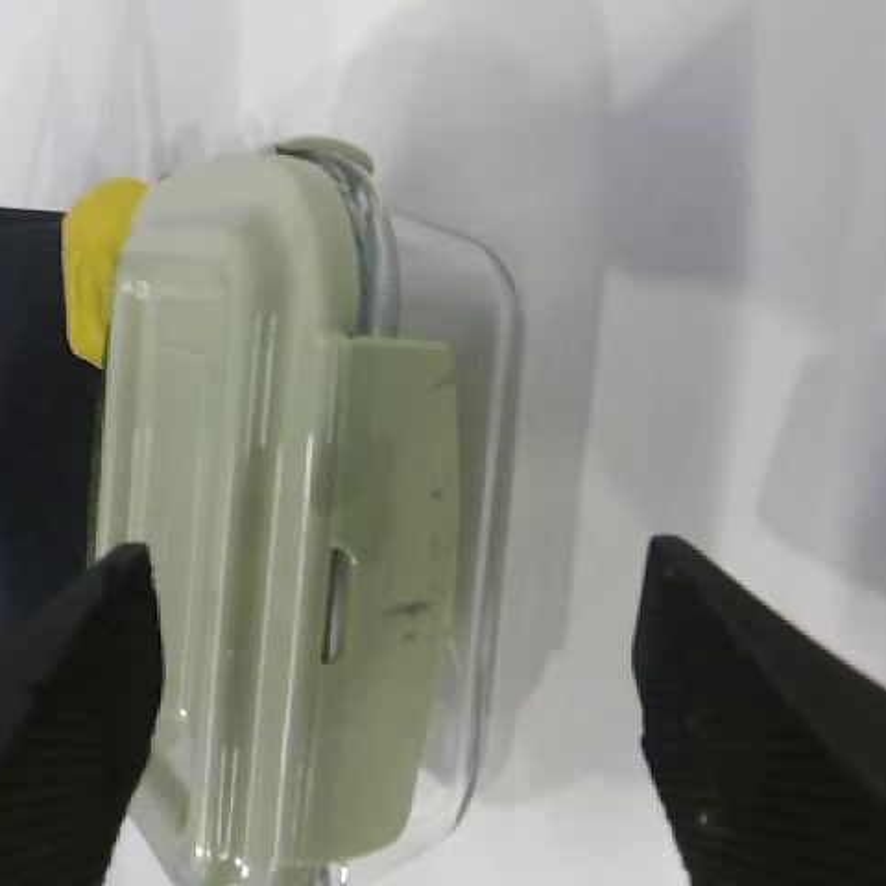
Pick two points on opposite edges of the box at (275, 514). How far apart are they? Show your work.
True span: about 9.5 cm
Endpoints: (98, 502), (503, 531)
Span in the image = sqrt((503 - 98)^2 + (531 - 502)^2) = 406 px
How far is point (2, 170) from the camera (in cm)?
62.1
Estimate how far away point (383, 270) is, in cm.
14.3
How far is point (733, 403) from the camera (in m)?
0.146
